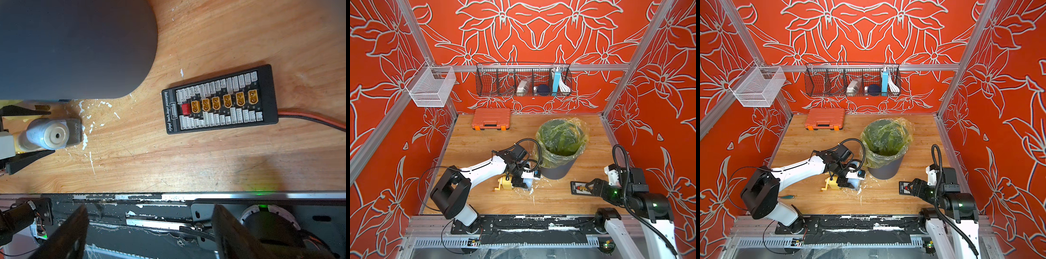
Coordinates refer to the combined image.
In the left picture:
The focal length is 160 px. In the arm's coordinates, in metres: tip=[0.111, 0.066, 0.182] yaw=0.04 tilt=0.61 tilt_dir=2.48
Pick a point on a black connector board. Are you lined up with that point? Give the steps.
Black connector board: at (221, 100)
Spot straight below the gripper: (205, 149)
Gap right in the image ≈ 0.023 m
Gap up in the image ≈ 0.069 m
Image right, in the arm's axes = (cos(yaw), sin(yaw)) = (cos(0.04), sin(0.04)) = (0.999, 0.040)
Image up, in the arm's axes = (-sin(yaw), cos(yaw)) = (-0.040, 0.999)
Move = gap right · image right + gap up · image up = 0.023 · (0.999, 0.040) + 0.069 · (-0.040, 0.999) = (0.020, 0.070) m
Target = tip + move = (0.111, 0.066) + (0.020, 0.070) = (0.131, 0.136) m
Distance to move = √(0.020² + 0.070²) = 0.073 m
Lined up (within 0.02 m)? 0.073 ≥ 0.02, so no
